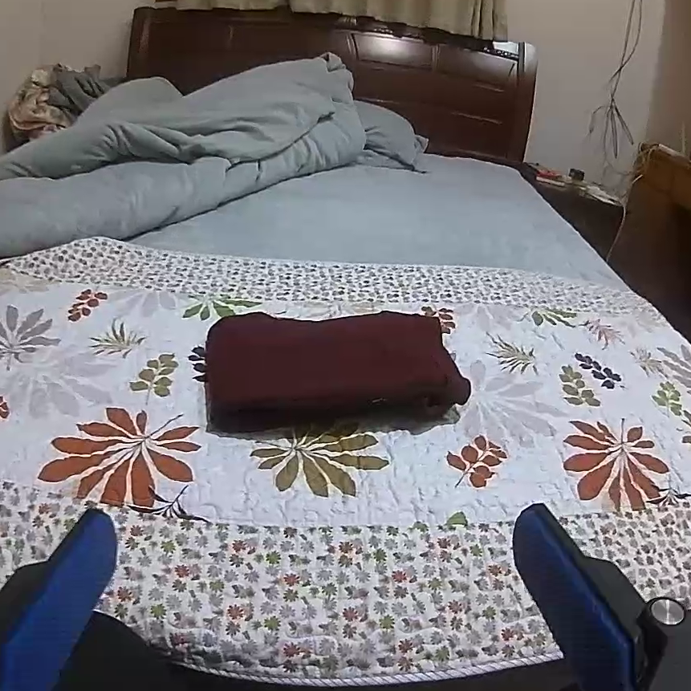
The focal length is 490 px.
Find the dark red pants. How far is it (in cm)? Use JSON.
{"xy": [334, 370], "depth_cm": 60.0}
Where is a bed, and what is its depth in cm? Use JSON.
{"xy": [396, 216], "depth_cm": 121.0}
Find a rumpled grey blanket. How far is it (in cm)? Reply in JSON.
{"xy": [188, 144], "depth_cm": 116.3}
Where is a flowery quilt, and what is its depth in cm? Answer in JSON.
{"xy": [123, 441], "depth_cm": 51.4}
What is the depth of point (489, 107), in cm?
182.3
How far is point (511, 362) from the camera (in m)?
0.703
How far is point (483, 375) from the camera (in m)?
0.673
